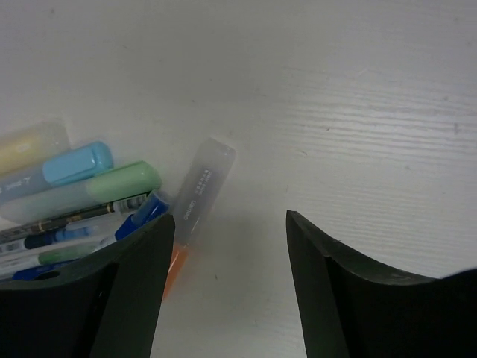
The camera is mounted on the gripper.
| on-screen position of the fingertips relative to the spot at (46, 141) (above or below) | below |
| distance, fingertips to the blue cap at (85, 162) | 4.7 inches |
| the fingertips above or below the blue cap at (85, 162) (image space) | below |
